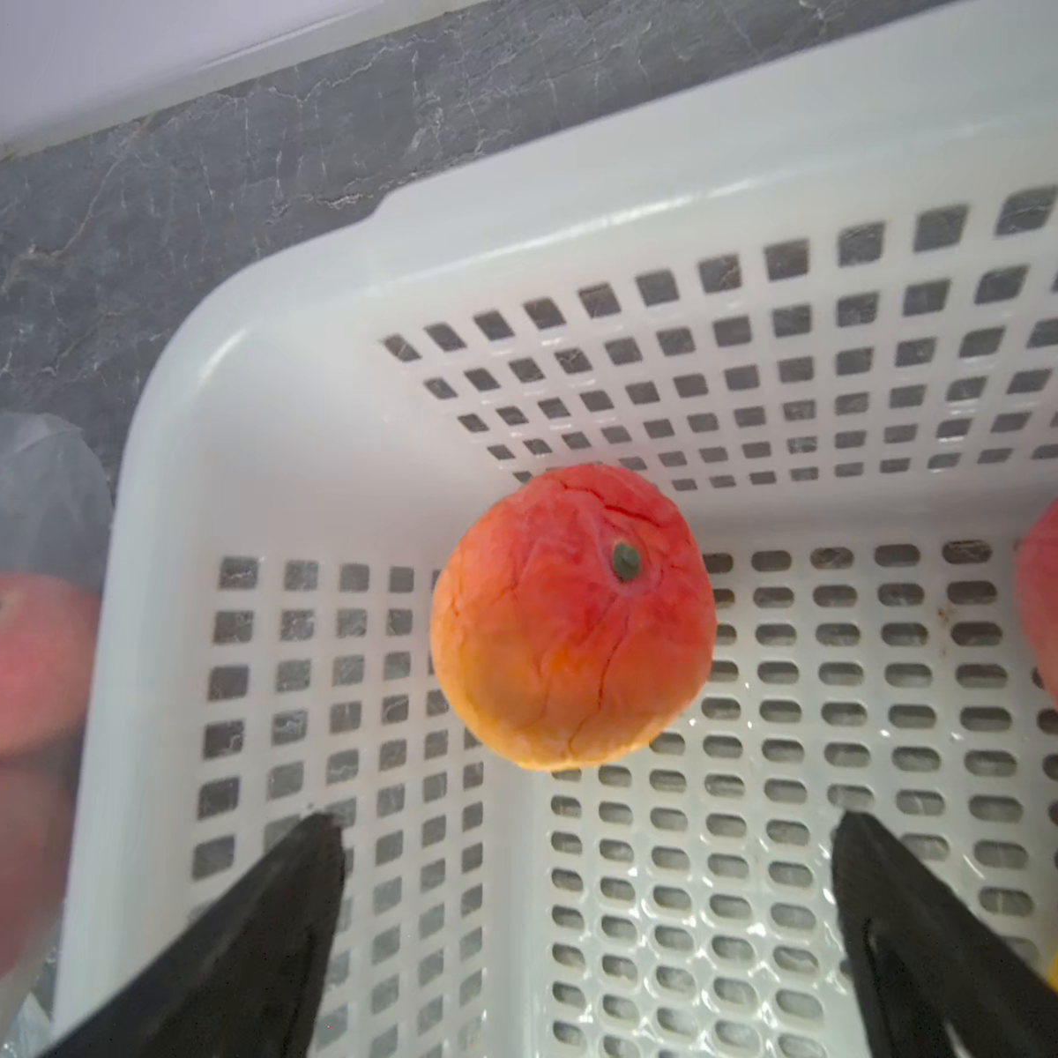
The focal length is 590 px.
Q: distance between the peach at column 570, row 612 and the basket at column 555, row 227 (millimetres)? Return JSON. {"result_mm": 64}
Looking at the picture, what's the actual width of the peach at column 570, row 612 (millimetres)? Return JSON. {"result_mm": 63}
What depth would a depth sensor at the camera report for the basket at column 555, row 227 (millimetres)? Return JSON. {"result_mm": 90}
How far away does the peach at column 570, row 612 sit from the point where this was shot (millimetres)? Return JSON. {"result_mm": 115}
